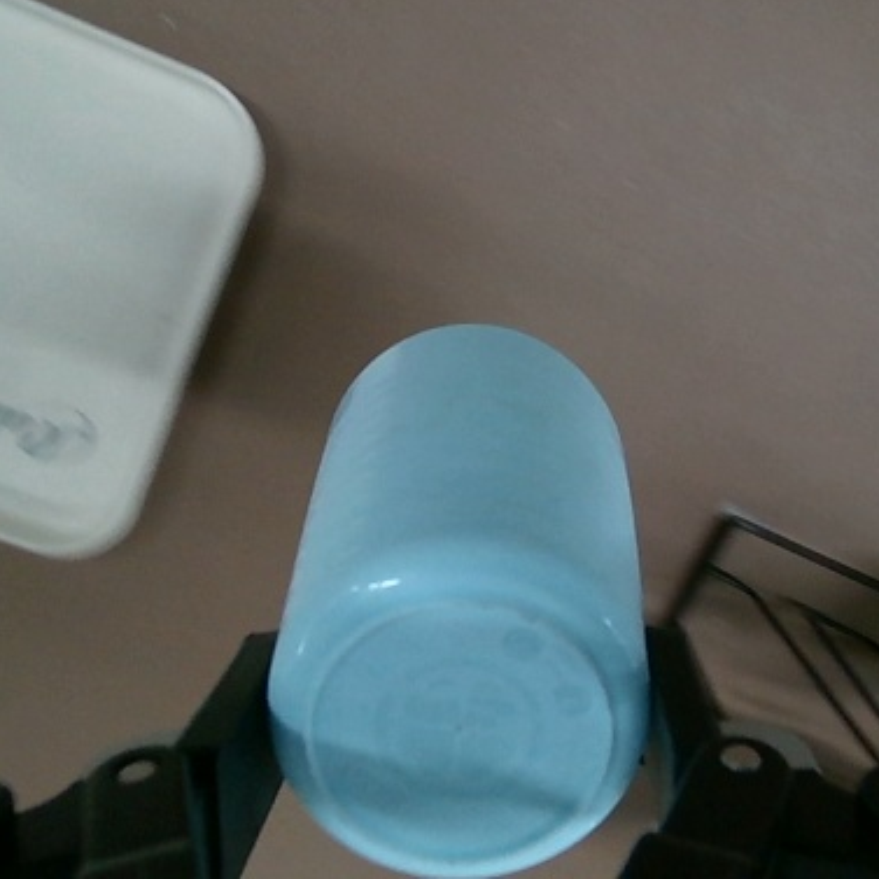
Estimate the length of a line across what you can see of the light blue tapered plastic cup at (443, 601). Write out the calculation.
Physical span: about 5.3 cm
Endpoints: (287, 601), (640, 601)
Span in pixels = 640 - 287 = 353 px
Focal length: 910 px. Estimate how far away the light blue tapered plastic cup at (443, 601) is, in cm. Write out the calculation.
Distance from the camera = focal length * physical span / span in pixels = 910 * 5.3 / 353 = 13.7 cm
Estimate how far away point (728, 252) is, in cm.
39.9
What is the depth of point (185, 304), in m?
0.385
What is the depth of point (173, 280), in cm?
38.2
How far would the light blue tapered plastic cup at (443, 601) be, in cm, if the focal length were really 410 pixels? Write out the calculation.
Distance from the camera = focal length * physical span / span in pixels = 410 * 5.3 / 353 = 6.2 cm
